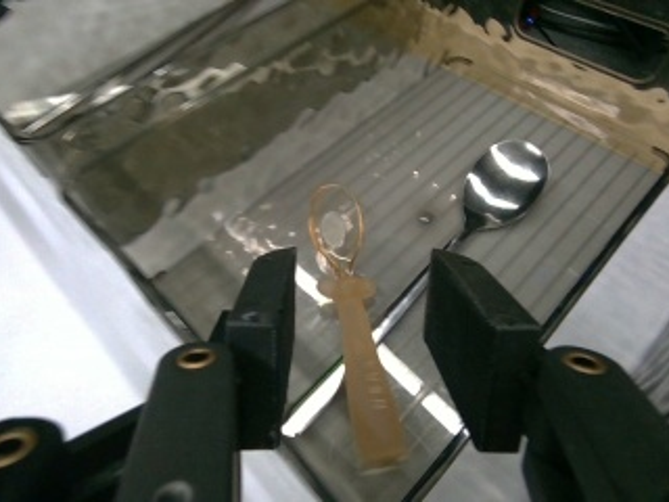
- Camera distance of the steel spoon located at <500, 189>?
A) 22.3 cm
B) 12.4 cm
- A
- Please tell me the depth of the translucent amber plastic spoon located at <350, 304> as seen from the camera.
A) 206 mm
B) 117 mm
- A
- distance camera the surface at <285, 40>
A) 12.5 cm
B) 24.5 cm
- B
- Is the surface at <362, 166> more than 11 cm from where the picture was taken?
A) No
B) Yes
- B
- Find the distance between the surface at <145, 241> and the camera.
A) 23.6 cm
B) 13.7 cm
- A
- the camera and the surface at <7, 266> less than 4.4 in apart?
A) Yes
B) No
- B
